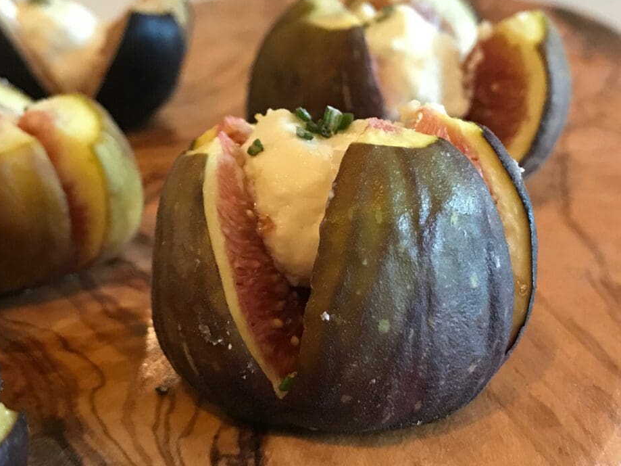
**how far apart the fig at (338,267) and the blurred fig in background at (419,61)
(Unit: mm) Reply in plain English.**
Measured point to point, the fig at (338,267) and the blurred fig in background at (419,61) are 74 mm apart.

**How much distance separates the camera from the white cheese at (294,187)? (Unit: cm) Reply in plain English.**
The estimated depth of the white cheese at (294,187) from the camera is 17.0 cm.

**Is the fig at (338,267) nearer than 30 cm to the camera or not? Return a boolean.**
True

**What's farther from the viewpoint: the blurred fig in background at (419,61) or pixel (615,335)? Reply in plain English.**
Between the blurred fig in background at (419,61) and pixel (615,335), the one lying at greater depth is the blurred fig in background at (419,61).

